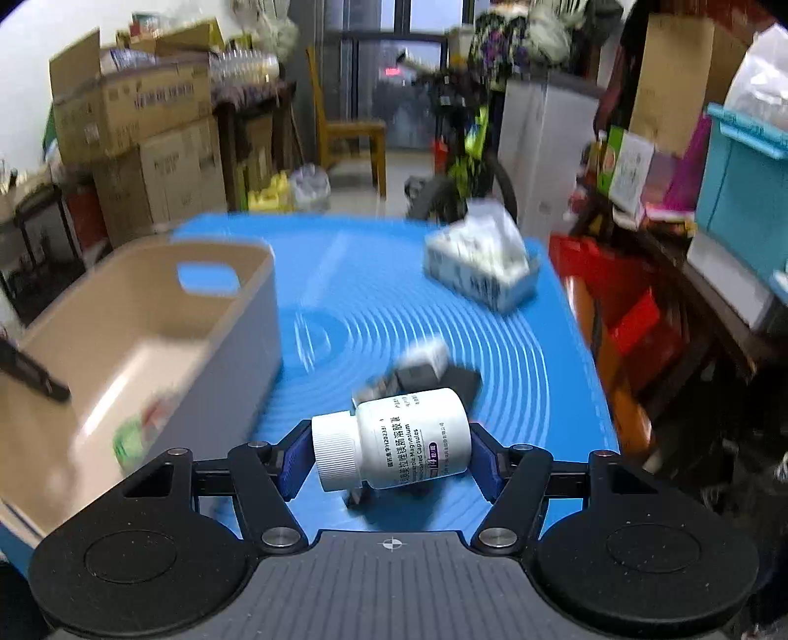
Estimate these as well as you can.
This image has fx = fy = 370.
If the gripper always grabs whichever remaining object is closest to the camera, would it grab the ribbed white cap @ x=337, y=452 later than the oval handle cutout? No
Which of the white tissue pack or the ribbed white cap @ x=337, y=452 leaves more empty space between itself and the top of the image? The ribbed white cap
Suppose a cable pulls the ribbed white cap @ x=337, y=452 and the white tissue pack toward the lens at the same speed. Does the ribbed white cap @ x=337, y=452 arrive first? Yes
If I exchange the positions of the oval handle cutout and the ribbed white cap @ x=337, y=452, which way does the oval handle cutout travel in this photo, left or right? Right
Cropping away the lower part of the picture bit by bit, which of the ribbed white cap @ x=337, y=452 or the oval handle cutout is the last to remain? The oval handle cutout
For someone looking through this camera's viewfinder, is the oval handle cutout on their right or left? Left
